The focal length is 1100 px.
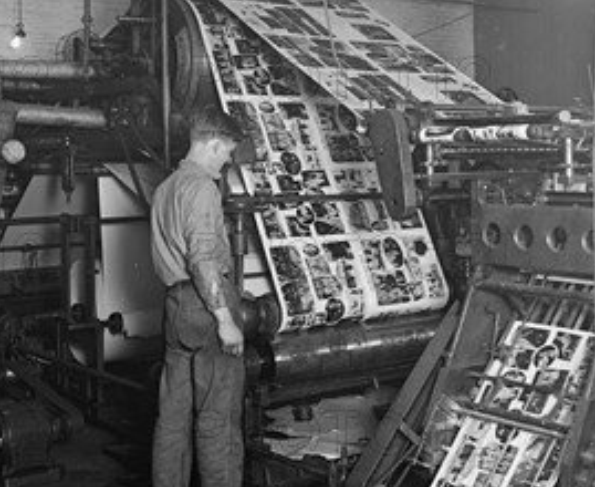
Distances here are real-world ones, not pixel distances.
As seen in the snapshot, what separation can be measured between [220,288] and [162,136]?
1.68 metres

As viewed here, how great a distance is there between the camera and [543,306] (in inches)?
176

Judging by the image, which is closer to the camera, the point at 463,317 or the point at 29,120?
the point at 463,317

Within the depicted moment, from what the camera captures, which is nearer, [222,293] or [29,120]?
[222,293]

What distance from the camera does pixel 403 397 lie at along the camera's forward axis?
4566 mm

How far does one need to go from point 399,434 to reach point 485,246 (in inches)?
33.7

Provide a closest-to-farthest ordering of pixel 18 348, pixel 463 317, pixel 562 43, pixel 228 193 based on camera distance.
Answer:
pixel 463 317, pixel 228 193, pixel 18 348, pixel 562 43

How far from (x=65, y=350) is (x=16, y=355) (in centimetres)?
37

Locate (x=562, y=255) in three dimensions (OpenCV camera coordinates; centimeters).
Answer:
(102, 5, 417)

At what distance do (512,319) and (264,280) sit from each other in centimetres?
178

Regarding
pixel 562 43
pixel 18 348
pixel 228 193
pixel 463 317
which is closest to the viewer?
pixel 463 317

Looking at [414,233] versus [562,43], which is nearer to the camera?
[414,233]

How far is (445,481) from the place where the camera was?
4228 mm

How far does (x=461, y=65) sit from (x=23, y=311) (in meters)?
6.69

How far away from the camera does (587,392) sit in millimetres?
3873

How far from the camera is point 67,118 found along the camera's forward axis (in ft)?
20.1

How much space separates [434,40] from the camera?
1264 centimetres

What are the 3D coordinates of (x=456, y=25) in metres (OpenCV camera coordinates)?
(1.87, -2.56, 12.79)

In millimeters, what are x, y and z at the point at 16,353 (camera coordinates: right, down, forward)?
(-1619, 636, 6585)

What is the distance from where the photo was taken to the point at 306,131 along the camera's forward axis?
20.3 feet

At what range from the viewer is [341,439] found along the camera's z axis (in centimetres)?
582

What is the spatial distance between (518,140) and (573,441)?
1.13 metres

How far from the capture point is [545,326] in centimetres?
433
